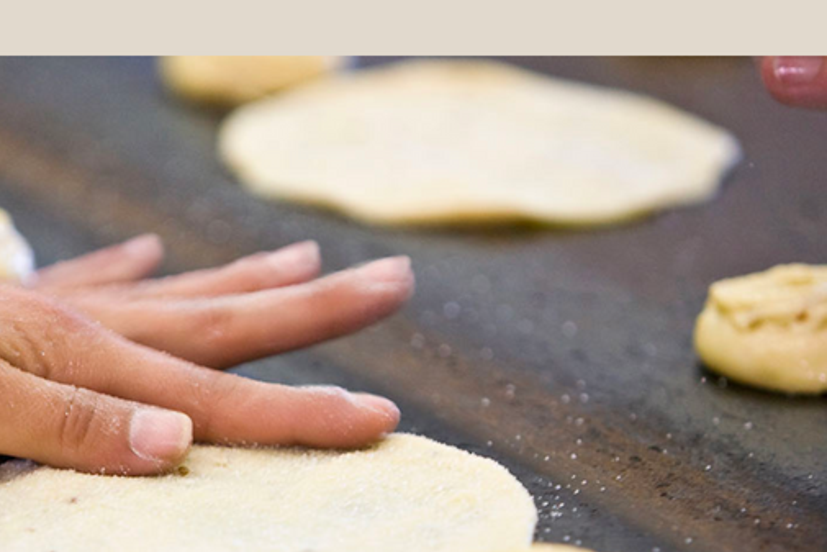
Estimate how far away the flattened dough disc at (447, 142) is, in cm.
123.1
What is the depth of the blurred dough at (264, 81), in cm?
129.1
